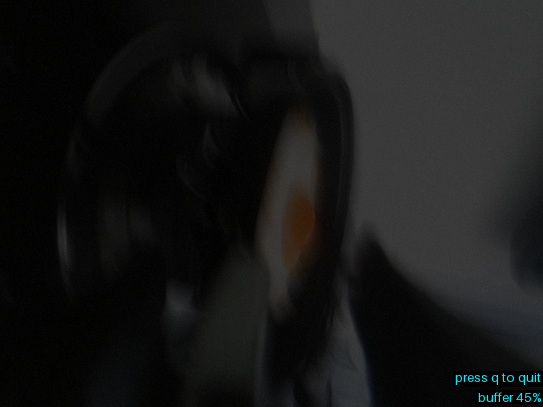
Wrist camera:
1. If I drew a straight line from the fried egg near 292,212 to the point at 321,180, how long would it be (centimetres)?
6 cm
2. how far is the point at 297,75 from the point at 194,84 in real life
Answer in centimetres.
6 cm
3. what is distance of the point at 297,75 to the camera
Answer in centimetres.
24 cm
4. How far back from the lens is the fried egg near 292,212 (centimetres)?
23 cm
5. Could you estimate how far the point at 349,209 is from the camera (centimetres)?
29 cm
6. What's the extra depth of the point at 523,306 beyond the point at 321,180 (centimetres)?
77 cm
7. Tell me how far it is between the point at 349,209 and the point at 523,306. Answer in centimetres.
99 cm
